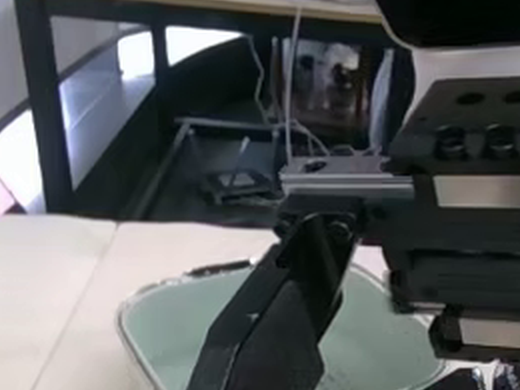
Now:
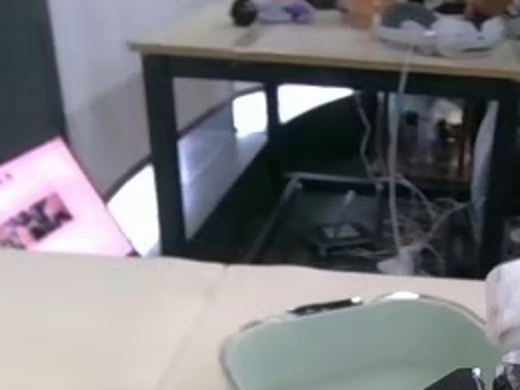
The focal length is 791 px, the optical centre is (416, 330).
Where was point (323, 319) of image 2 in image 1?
[222, 280]
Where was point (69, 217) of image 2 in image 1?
out of view
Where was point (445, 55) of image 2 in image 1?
out of view
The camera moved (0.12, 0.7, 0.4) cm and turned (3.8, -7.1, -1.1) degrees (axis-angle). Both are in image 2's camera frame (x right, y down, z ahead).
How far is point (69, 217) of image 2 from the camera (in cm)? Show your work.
Same point in image 1: out of view, so can't triangulate
Depth by eye ≈ 99.1 cm
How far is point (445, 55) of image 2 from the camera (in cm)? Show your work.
Same point in image 1: out of view, so can't triangulate
Depth by eye ≈ 141.8 cm
